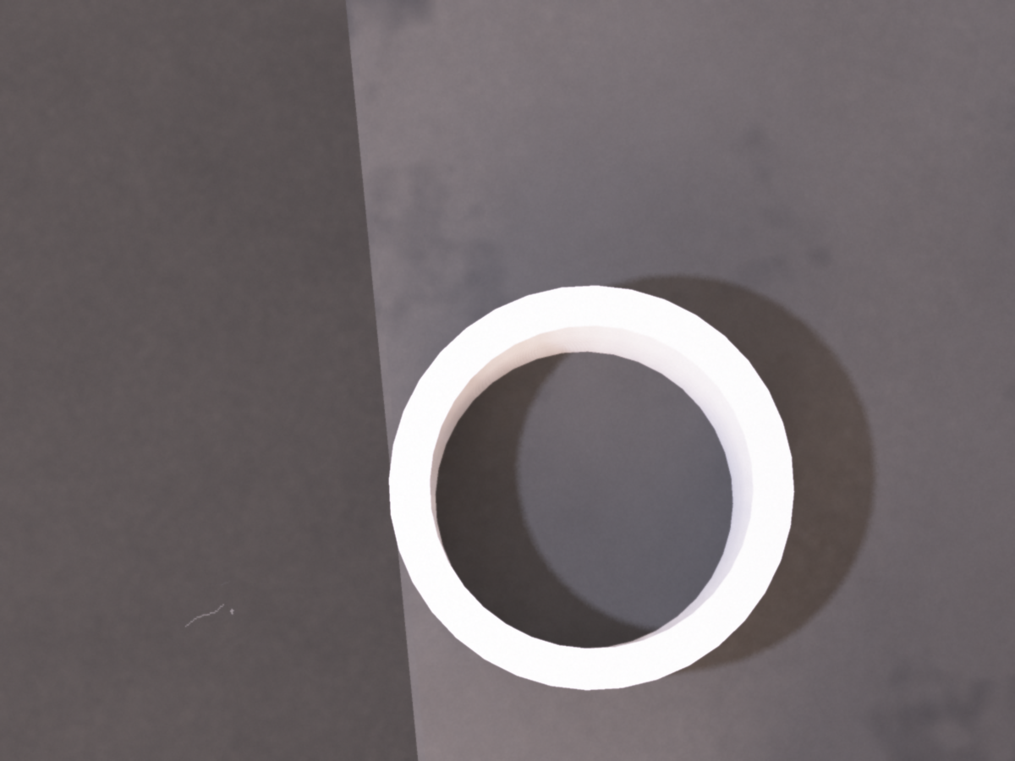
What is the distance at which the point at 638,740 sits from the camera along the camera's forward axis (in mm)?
567

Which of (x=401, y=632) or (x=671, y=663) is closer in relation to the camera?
(x=671, y=663)

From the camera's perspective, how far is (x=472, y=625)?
0.523 m

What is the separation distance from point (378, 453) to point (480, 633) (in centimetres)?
68.0

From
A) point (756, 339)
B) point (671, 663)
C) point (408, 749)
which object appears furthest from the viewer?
point (408, 749)

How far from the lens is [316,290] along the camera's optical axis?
1.209 metres

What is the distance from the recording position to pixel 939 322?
0.580 meters

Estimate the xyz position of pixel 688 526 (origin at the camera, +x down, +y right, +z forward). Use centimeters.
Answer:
(3.7, 4.6, 57.3)

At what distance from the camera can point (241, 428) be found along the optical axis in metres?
1.201

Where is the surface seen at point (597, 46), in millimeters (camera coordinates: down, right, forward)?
(-87, 24, 588)

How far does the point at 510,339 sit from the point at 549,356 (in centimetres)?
4.9

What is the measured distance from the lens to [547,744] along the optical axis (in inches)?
22.32

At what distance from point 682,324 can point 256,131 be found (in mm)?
722

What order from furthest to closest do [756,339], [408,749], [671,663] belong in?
1. [408,749]
2. [756,339]
3. [671,663]

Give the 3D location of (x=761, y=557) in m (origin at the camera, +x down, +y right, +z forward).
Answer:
(0.041, 0.059, 0.525)

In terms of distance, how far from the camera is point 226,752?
1181mm

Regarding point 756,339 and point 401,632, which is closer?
point 756,339

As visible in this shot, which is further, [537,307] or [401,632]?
[401,632]

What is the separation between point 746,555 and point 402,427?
8.6cm

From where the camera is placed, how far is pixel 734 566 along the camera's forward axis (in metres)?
0.524

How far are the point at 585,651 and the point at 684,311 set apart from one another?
0.083m

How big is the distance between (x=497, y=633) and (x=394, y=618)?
2.206 ft

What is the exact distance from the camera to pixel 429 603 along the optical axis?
0.523 metres
